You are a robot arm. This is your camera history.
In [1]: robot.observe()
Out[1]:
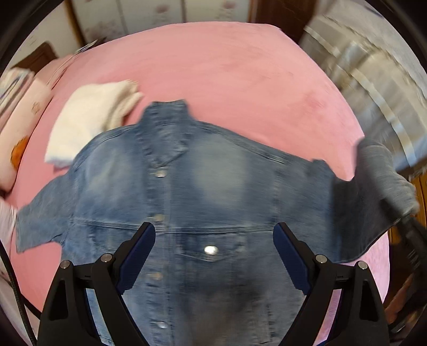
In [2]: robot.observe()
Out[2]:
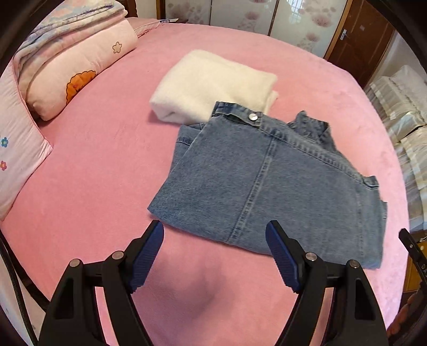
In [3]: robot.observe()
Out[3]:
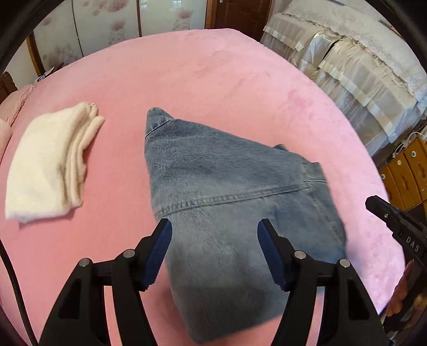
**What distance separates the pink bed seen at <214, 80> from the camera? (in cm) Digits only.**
41.7

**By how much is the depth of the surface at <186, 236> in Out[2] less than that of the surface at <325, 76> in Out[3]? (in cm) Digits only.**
50.2

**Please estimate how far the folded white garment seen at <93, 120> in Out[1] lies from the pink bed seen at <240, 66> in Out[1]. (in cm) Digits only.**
52.8

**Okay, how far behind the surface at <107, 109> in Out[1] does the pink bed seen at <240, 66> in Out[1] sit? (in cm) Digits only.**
15.3

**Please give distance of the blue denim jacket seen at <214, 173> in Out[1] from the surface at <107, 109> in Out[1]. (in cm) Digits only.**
33.8

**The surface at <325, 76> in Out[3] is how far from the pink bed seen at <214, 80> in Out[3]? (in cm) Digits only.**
91.9

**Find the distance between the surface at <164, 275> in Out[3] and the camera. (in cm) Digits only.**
19.5

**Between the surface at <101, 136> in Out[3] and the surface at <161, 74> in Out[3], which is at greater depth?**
surface at <161, 74> in Out[3]

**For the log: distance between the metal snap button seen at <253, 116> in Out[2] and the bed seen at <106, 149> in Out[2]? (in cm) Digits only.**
32.2

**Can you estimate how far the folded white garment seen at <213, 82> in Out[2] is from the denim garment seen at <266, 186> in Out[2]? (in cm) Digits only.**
26.8

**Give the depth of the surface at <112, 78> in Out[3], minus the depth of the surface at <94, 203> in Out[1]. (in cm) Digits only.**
13.0

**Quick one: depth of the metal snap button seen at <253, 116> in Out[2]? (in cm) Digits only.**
31.6

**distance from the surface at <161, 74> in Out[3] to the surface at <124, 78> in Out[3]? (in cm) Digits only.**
14.0

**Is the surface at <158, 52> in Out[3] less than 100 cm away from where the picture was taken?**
Yes

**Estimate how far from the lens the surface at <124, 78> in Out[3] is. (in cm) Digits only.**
42.6

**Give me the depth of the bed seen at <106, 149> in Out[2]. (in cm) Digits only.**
30.1

